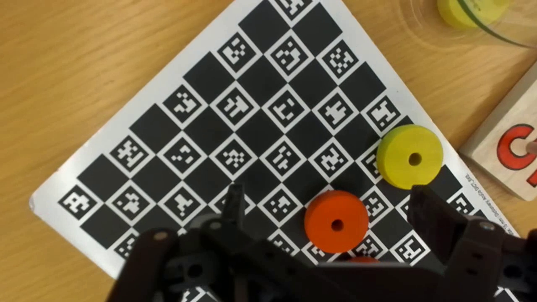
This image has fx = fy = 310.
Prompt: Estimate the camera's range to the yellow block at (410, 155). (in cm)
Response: The depth is 17.8 cm.

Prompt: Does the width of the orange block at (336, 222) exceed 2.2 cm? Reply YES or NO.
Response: YES

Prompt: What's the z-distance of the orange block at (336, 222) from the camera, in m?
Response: Maybe 0.182 m.

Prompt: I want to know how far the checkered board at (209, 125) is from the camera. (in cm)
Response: It's about 16.9 cm away.

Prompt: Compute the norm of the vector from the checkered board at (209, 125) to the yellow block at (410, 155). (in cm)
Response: Approximately 11.6 cm.

